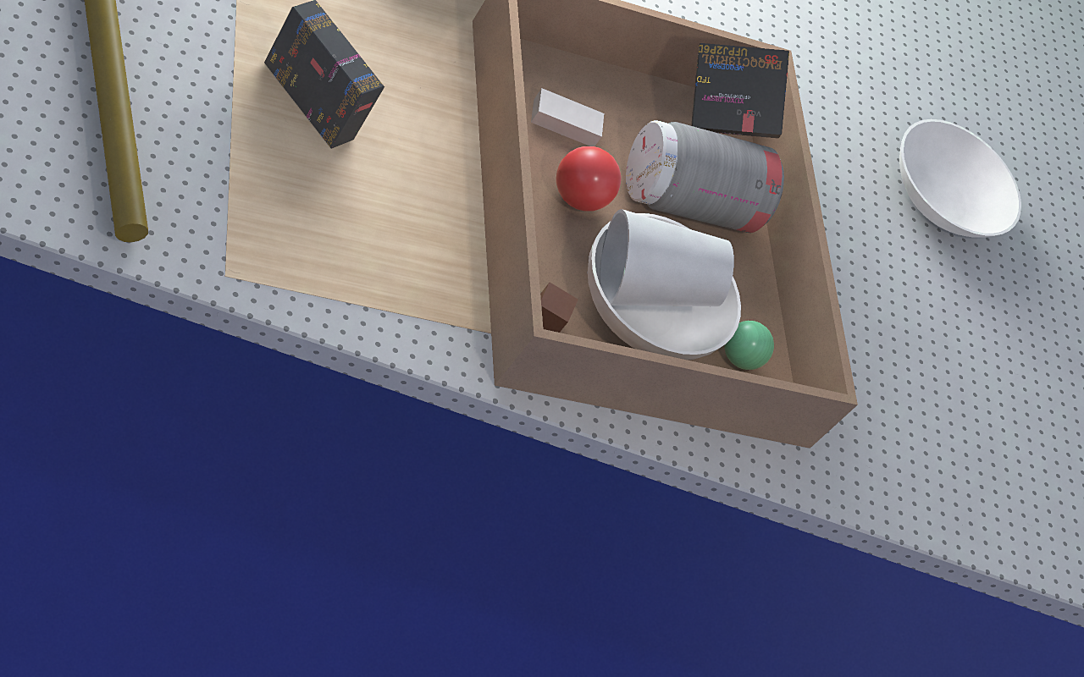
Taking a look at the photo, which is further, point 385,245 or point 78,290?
point 78,290

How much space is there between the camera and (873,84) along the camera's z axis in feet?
6.40

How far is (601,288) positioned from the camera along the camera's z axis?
5.087ft

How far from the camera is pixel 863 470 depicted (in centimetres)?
164.1

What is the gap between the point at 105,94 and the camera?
1469mm

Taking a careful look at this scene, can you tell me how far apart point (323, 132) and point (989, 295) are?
2.281 ft

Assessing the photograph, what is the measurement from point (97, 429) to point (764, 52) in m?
0.84

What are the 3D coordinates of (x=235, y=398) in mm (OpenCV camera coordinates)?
(-348, 68, 2136)

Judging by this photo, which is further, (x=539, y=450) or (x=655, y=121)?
(x=539, y=450)

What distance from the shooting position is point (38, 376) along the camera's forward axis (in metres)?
2.04

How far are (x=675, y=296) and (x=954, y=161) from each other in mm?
502

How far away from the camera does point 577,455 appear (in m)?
2.31

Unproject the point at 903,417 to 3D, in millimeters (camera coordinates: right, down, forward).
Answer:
(327, 72, 1699)

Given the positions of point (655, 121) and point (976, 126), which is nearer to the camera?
point (655, 121)

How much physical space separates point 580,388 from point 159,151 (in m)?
0.39

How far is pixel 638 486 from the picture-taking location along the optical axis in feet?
7.63

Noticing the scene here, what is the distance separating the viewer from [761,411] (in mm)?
1570
